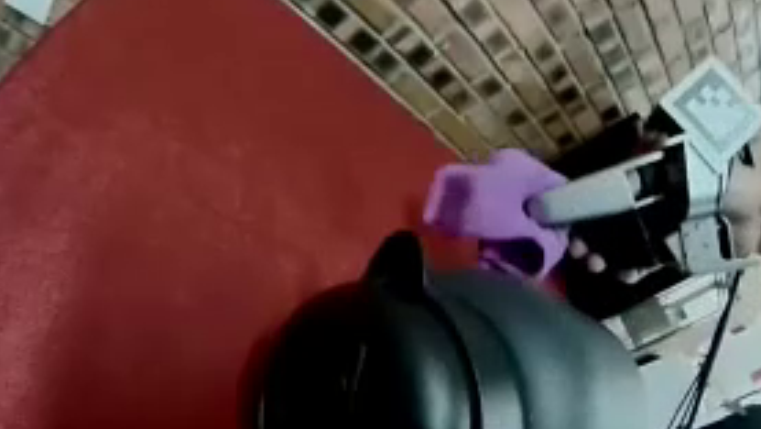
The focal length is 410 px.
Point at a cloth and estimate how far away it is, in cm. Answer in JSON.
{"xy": [495, 207], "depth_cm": 29.9}
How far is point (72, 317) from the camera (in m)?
0.126
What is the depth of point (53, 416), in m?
0.104
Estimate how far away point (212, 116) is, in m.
0.240
